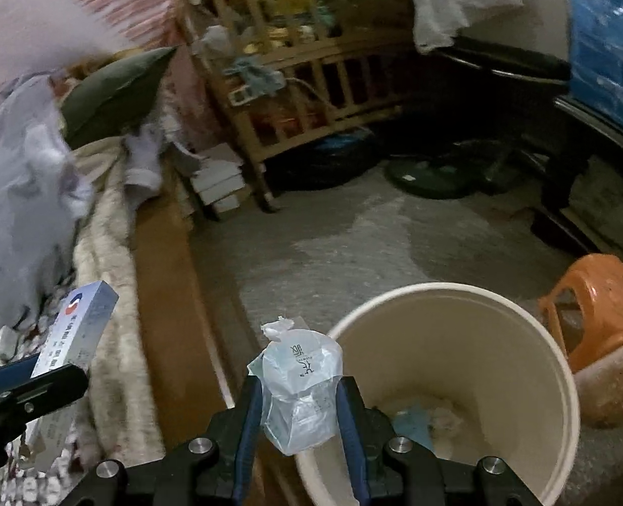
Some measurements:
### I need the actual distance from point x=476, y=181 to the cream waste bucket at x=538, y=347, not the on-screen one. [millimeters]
Straight line: 875 mm.

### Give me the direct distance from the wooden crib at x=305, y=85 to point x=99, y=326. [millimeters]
It's about 955 mm.

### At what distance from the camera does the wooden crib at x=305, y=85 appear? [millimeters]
The wooden crib at x=305, y=85 sits about 897 mm away.

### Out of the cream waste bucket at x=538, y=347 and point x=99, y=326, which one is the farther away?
The cream waste bucket at x=538, y=347 is more distant.

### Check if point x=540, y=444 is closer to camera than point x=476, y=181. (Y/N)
Y.

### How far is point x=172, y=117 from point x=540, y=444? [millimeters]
About 927 mm apart.

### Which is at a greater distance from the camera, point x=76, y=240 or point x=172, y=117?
Point x=172, y=117 sits farther back.

